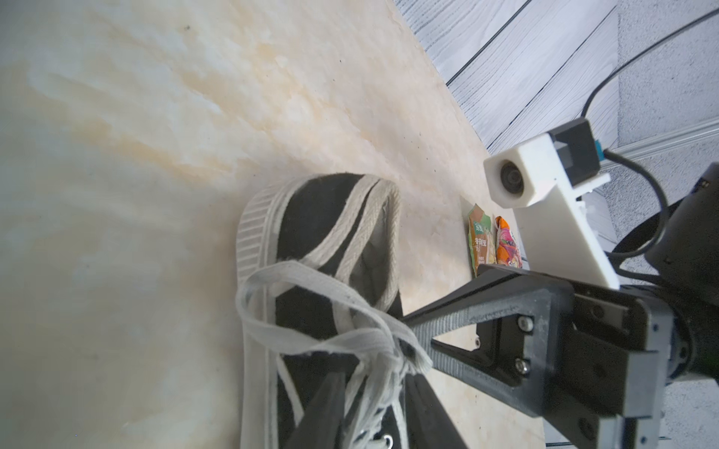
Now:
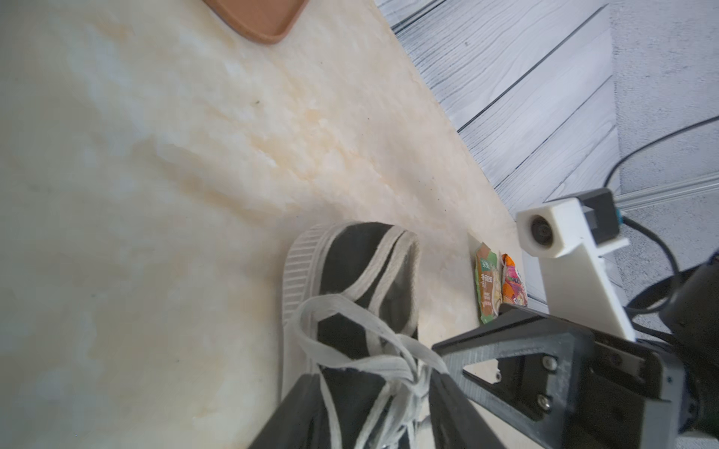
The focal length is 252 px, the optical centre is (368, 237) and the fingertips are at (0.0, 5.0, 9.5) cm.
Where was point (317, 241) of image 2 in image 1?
[272, 200]
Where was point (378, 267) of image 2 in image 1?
[347, 226]
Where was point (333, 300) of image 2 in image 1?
[286, 268]
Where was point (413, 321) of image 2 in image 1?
[394, 288]
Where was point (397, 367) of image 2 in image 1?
[372, 341]
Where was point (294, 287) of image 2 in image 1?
[248, 258]
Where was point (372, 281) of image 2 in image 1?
[340, 244]
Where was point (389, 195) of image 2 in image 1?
[369, 152]
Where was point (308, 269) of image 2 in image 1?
[261, 234]
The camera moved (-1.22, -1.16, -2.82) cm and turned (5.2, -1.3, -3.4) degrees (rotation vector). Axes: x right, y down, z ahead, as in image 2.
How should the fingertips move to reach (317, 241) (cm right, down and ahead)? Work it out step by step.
Match in image 1: (272, 200)
Lens distortion: small
Corrected for the turn = (272, 200) rotated by (-5.2, 1.3, 3.4) degrees = (281, 218)
Disparity in x = 281 - 317 = -36 px
Pixels from centre = 281 - 368 = -87 px
Depth = (focal length * move right - pixels from centre * move ahead) / disparity = (252 * (-1.22) - (-87) * (-2.82)) / (-36) = (-307.44 - 245.34) / (-36) = -552.78 / (-36) = 15.4 cm
Right of the camera = (x - centre x) * depth / focal length = (317 - 368) * 15.4 / 252 = -3.1 cm
Down from the camera = (y - centre y) * depth / focal length = (241 - 237) * 15.4 / 252 = 0.2 cm
Offset = (right, down, depth) - fingertips = (-3.1, 0.2, 15.4) - (0.0, 5.0, 9.5) = (-3.1, -4.8, 5.9) cm
Between the fingers? no
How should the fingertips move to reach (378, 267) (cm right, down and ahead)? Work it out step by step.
Match in image 1: (347, 226)
Lens distortion: small
Corrected for the turn = (347, 226) rotated by (-5.2, 1.3, 3.4) degrees = (353, 248)
Disparity in x = 353 - 378 = -25 px
Pixels from centre = 353 - 368 = -15 px
Depth = (focal length * move right - pixels from centre * move ahead) / disparity = (252 * (-1.22) - (-15) * (-2.82)) / (-25) = (-307.44 - 42.3) / (-25) = -349.74 / (-25) = 14.0 cm
Right of the camera = (x - centre x) * depth / focal length = (378 - 368) * 14.0 / 252 = 0.6 cm
Down from the camera = (y - centre y) * depth / focal length = (267 - 237) * 14.0 / 252 = 1.7 cm
Offset = (right, down, depth) - fingertips = (0.6, 1.7, 14.0) - (0.0, 5.0, 9.5) = (0.6, -3.3, 4.5) cm
Between the fingers? no
